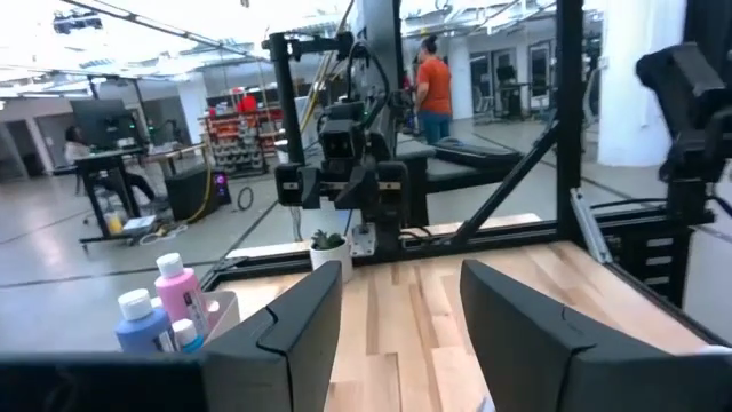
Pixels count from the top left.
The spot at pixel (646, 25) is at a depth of 10.7 feet.
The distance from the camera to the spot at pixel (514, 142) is 12.1 feet.
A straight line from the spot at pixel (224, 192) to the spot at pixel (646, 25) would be 15.0 feet long.
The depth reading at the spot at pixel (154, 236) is 12.0 feet.
